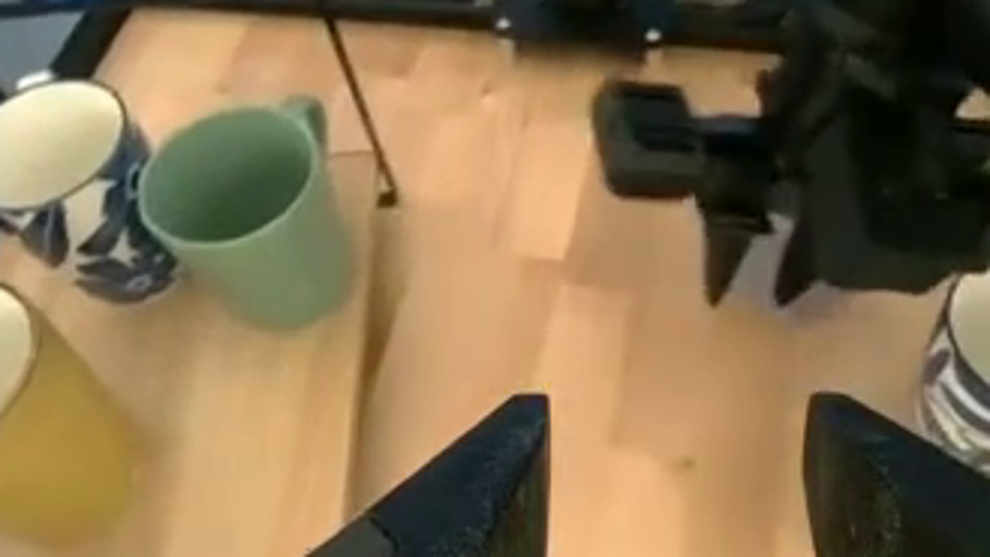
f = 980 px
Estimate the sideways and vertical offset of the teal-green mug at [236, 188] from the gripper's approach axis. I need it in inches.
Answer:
left 7.7 in / down 3.3 in
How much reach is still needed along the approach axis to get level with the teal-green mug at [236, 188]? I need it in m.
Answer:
approx. 0.397 m
